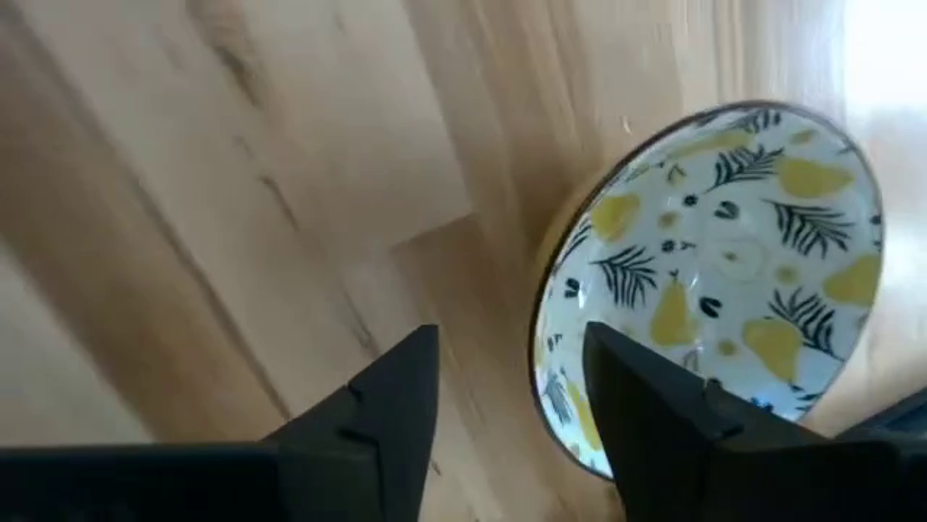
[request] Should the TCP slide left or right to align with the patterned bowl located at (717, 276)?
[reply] right
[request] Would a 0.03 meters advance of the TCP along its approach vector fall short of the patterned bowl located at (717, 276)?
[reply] Yes.
